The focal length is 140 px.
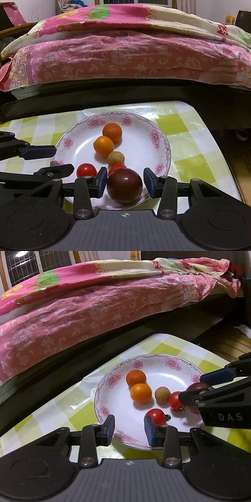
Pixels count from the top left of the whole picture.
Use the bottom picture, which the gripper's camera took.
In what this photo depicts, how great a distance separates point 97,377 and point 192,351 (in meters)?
0.223

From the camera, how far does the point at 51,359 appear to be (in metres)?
0.260

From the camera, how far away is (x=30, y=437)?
205mm

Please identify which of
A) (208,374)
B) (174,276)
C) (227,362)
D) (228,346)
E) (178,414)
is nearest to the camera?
(208,374)

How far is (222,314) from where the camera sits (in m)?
0.661

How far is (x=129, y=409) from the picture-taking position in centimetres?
22.2

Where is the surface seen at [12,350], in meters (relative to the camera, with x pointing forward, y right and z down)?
(0.203, -0.210, -0.052)

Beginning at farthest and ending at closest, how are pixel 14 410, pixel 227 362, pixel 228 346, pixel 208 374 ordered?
pixel 228 346
pixel 227 362
pixel 14 410
pixel 208 374

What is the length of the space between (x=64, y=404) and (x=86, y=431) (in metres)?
0.177

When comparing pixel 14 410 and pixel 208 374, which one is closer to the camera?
pixel 208 374

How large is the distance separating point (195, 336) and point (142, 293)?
1.100ft

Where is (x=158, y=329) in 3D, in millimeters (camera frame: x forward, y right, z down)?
(384, 92, -134)

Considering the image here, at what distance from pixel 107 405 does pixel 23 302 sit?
0.270 meters

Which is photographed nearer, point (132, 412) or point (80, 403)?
point (132, 412)

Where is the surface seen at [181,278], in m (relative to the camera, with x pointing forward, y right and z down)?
(0.387, 0.190, -0.348)

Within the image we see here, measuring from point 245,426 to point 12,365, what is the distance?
33.1cm

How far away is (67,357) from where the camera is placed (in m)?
0.278

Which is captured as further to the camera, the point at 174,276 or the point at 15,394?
the point at 174,276

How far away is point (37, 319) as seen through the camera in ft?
0.732

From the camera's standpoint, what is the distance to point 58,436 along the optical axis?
0.262 feet

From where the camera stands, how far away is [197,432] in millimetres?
86

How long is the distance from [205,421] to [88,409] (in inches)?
7.56

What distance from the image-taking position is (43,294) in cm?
22.5
